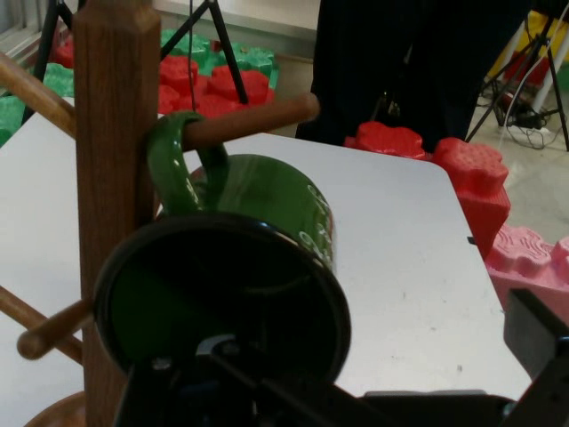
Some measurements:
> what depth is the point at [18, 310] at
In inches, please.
10.1
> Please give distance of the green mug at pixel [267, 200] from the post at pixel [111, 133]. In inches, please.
2.2
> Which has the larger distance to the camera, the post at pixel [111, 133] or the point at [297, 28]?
point at [297, 28]
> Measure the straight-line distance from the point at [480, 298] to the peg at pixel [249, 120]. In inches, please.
19.1
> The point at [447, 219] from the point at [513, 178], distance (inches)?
63.9
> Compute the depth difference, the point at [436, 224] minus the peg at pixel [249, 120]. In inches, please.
20.5
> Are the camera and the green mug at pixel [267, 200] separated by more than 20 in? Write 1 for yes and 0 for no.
0
